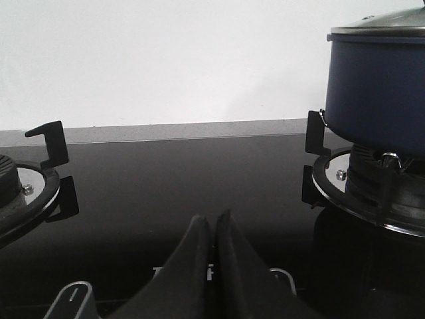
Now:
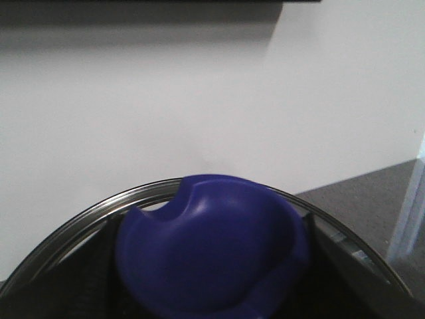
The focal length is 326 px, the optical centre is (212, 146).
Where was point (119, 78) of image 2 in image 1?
out of view
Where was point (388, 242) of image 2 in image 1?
out of view
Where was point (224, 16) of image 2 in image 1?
out of view
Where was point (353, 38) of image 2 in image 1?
out of view
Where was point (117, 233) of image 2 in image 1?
on the gripper
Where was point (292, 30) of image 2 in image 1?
out of view
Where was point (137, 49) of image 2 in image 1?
out of view
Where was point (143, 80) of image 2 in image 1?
out of view
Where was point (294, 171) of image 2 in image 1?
out of view
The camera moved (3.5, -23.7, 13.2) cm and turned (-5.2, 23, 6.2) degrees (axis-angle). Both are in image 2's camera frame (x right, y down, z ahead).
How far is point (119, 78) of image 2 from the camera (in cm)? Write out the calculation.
In image 1: out of view, so can't triangulate
Depth by eye ≈ 35.5 cm
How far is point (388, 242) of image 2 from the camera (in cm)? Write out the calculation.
In image 1: out of view, so can't triangulate
Depth by eye ≈ 46.6 cm
